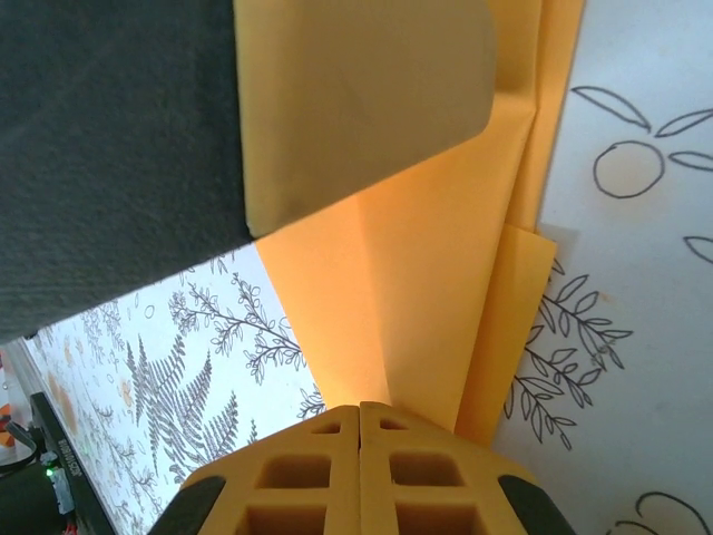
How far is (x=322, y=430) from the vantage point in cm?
8.0

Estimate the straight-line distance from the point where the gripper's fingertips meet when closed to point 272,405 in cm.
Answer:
5.1

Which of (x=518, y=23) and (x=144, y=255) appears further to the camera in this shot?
(x=518, y=23)

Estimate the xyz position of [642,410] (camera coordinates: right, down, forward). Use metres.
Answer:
(0.042, 0.021, 0.065)

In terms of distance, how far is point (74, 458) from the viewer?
1.186 ft

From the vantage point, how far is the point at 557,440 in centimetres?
7.5

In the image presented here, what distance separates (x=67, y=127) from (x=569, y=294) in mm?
68

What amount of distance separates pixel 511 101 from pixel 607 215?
0.02 m

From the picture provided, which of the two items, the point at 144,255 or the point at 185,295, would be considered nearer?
the point at 144,255

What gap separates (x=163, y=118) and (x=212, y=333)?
0.13 meters

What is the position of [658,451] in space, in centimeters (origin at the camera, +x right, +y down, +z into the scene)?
(4.4, 2.7, 6.4)

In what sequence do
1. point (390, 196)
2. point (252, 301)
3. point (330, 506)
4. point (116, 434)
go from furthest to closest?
1. point (116, 434)
2. point (252, 301)
3. point (390, 196)
4. point (330, 506)

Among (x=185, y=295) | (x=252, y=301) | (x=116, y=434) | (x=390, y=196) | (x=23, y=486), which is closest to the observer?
(x=390, y=196)

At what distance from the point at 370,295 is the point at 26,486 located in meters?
0.40

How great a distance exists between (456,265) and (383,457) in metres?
0.04

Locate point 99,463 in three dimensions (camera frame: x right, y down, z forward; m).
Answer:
(-0.183, 0.139, 0.308)

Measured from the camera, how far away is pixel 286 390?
128mm

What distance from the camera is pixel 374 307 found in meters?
0.10

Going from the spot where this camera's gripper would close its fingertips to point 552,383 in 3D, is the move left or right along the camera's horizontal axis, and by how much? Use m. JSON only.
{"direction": "right", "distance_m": 0.032}

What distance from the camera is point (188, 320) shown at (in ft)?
0.54

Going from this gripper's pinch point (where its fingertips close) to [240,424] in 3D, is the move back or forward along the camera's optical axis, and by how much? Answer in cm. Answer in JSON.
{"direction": "forward", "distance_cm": 5.9}

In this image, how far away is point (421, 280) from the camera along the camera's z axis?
85 millimetres

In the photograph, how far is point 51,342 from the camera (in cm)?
34.8

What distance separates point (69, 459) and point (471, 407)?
40.3cm

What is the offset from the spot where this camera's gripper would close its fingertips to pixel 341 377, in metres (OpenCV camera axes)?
(-0.004, -0.007, 0.013)

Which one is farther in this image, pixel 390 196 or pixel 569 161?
pixel 390 196

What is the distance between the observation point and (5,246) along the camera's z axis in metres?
0.04
